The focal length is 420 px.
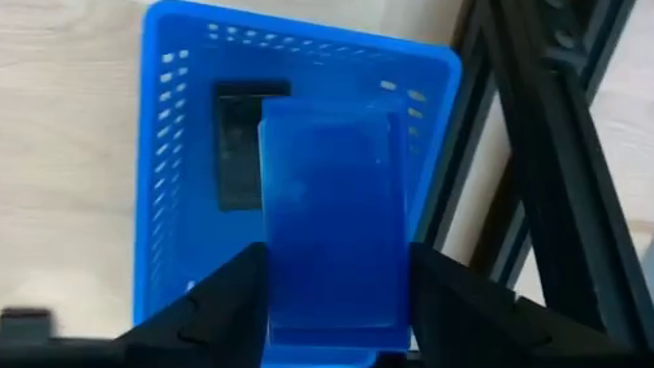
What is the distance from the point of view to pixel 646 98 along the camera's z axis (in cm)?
25.4

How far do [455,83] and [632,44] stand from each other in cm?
14.0

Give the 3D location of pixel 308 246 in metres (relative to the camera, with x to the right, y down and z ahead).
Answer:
(-0.004, 0.014, 0.097)

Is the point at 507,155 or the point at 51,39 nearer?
the point at 51,39

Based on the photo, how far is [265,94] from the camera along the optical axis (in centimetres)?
19.1

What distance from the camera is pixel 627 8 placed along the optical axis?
218 mm

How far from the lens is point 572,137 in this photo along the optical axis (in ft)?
0.535

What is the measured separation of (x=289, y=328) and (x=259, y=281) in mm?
20

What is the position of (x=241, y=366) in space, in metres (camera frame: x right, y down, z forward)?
(-0.015, 0.032, 0.073)

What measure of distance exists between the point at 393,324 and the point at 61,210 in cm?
19.1

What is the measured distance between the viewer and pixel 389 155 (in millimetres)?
97

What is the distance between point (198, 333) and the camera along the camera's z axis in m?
0.059

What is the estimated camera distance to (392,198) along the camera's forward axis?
97 millimetres

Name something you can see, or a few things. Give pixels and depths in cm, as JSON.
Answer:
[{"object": "blue basket", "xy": [173, 146], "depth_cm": 18.5}]

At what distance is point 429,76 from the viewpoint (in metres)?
0.171

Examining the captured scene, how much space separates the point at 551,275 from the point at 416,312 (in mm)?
75

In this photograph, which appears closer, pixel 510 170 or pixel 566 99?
pixel 566 99

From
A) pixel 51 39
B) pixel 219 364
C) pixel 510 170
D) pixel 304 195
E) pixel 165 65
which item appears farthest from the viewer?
pixel 510 170
